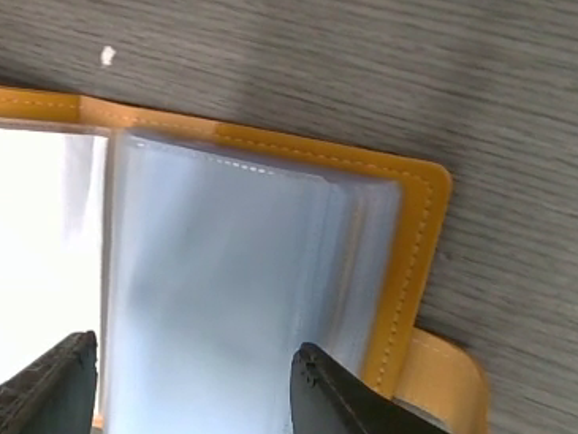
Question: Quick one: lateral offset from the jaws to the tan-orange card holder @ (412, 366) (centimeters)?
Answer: 5.6 centimeters right

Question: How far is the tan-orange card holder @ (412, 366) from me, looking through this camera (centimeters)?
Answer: Roughly 15.5 centimeters

